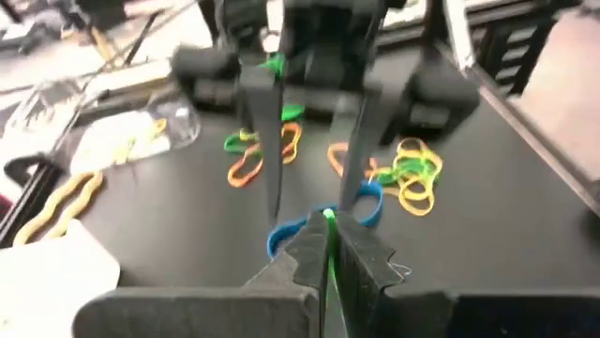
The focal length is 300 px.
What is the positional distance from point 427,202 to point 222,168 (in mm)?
285

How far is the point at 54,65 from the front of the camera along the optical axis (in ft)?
9.794

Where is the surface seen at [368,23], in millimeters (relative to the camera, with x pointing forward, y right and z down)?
(155, 34, -76)

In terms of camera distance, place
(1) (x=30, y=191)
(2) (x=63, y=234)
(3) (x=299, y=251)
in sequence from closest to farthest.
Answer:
(3) (x=299, y=251)
(2) (x=63, y=234)
(1) (x=30, y=191)

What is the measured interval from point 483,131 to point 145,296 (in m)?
0.461

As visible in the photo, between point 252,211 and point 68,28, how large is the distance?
14.804 feet

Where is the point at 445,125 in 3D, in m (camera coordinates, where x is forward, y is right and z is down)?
(0.194, 0.092, -0.030)

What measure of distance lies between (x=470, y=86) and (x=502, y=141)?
0.274 meters

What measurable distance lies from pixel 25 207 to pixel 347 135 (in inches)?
19.38

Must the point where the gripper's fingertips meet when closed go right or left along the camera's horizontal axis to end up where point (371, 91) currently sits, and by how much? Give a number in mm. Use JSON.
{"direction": "right", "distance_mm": 33}

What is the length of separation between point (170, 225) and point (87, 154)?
9.87 inches

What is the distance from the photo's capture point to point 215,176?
44.2cm

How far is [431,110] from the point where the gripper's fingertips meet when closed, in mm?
120

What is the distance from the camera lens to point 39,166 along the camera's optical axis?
0.499 metres

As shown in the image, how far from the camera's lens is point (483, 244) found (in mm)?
309

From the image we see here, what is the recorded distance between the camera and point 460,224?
328mm

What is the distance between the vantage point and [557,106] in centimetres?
144.6

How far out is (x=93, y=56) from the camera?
9.729 feet

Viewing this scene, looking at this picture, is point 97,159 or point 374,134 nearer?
point 374,134

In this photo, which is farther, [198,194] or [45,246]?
[198,194]

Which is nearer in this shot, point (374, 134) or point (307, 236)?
point (307, 236)

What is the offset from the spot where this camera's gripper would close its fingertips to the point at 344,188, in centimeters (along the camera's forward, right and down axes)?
(6.1, 1.3, -1.0)

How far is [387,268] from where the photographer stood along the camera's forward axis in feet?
0.213

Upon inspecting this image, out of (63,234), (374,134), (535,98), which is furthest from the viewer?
(535,98)

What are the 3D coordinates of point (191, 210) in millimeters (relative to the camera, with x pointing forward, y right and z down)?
(408, -149, 52)

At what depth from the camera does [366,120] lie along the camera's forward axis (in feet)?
0.572

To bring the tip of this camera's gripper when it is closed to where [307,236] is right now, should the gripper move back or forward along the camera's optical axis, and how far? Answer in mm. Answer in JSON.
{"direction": "back", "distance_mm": 26}
